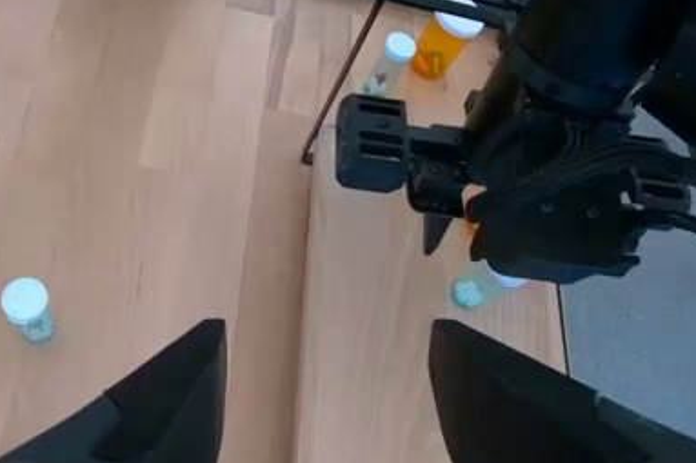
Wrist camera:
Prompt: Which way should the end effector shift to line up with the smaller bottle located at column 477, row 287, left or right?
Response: right

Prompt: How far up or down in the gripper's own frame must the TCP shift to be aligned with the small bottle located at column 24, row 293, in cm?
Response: 9.3 centimetres down

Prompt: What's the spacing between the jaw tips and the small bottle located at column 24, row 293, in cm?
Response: 28.7 centimetres

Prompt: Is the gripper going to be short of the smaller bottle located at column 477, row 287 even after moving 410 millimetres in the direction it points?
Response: no

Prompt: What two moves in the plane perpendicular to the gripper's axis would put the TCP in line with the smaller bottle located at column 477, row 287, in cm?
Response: 14.4 centimetres to the right, 12.5 centimetres down

